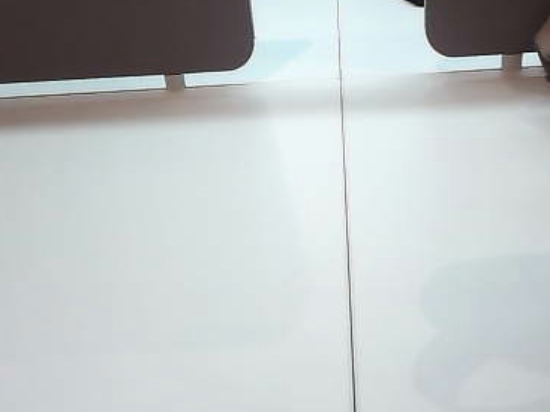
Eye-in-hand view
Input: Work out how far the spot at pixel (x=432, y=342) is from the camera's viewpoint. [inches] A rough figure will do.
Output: Maybe 15 in.
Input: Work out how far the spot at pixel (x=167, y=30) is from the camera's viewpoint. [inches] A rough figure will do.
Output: Maybe 30 in.
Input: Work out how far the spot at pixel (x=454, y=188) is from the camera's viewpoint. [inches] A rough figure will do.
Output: Maybe 21 in.
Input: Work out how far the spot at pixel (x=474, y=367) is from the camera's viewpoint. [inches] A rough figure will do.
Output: Maybe 14 in.
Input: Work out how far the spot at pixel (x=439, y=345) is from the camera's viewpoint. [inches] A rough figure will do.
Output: Maybe 15 in.
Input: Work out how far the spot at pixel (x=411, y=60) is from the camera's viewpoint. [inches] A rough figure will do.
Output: Maybe 33 in.
